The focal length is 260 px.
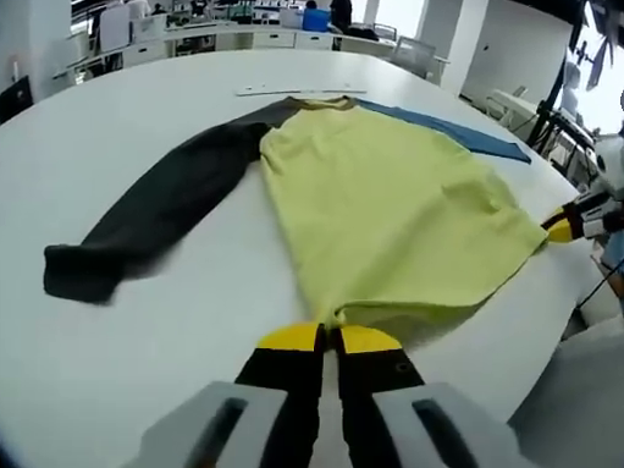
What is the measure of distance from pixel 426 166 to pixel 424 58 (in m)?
2.80

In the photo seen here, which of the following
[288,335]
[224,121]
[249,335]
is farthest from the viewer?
[224,121]

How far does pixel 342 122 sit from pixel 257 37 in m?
2.10

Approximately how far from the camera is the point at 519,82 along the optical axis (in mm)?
2818

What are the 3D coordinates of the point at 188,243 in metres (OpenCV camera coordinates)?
(-0.104, 0.010, 0.200)

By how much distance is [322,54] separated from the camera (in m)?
0.82

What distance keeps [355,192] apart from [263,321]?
15.8 centimetres

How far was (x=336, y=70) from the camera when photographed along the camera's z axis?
646 millimetres

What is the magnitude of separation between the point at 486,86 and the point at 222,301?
17.979ft

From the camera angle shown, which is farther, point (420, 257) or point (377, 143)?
point (377, 143)

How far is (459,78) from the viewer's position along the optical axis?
3.38 m

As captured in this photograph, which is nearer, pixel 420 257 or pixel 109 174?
pixel 420 257

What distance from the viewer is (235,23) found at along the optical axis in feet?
10.77

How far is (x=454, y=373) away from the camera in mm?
147

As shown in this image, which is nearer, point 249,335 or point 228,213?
point 249,335

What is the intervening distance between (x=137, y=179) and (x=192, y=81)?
0.39m

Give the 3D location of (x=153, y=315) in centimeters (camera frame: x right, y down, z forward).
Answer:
(-11.5, 6.1, 15.4)

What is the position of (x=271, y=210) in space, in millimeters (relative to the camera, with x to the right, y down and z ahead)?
(-37, -21, 236)

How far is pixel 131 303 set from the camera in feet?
0.51

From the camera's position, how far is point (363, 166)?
292 millimetres

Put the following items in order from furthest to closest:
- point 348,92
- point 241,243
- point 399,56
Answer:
point 399,56
point 348,92
point 241,243

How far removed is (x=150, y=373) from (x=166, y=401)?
2.2cm

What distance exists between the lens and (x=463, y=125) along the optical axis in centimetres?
48.9
